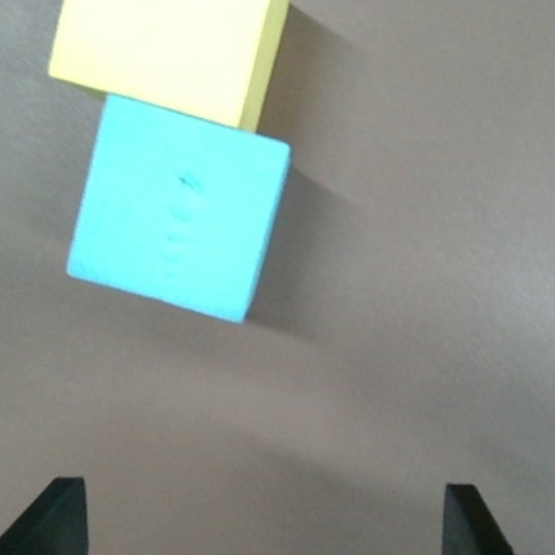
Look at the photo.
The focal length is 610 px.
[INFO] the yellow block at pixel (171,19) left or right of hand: Left
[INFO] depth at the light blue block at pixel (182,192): 19 centimetres
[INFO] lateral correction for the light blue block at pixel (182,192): Left
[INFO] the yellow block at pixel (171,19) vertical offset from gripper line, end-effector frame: Up 14 centimetres
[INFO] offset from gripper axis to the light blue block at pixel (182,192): Left 3 centimetres, then up 9 centimetres
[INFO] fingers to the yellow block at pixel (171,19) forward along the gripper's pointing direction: 3 centimetres
